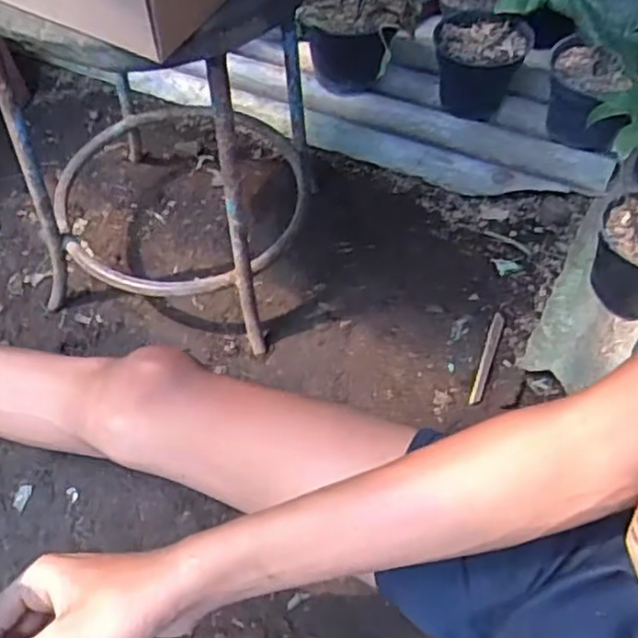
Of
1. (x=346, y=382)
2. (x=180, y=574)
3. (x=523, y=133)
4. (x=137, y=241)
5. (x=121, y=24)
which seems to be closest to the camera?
(x=180, y=574)

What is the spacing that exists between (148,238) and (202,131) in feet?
0.70

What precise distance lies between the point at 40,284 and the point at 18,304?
3.7 centimetres

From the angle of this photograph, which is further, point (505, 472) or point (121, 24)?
point (121, 24)

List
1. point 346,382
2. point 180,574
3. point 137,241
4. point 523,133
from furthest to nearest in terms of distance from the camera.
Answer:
1. point 523,133
2. point 137,241
3. point 346,382
4. point 180,574

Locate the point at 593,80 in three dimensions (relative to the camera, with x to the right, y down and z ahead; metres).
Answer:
(0.336, -0.294, 0.896)

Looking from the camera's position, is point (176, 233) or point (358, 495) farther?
point (176, 233)

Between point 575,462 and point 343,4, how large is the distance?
79.3 cm

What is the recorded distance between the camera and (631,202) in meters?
0.78

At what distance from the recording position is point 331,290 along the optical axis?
0.86m

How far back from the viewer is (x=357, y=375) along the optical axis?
79.6 cm

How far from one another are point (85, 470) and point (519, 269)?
56.2 centimetres

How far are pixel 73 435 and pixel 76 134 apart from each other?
0.58m

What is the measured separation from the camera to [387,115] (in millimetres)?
1017

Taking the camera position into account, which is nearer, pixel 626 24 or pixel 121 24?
pixel 121 24

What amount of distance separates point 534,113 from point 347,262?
0.37m

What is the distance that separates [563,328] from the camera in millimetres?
783

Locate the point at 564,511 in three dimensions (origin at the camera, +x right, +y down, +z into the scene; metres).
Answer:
(0.139, 0.110, 0.404)

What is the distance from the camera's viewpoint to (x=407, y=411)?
2.531 feet

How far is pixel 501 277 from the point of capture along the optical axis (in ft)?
2.86

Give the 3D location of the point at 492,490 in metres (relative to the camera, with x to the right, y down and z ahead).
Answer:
(0.098, 0.098, 0.400)

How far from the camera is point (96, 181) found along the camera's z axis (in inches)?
38.36

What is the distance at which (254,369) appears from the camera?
0.79m
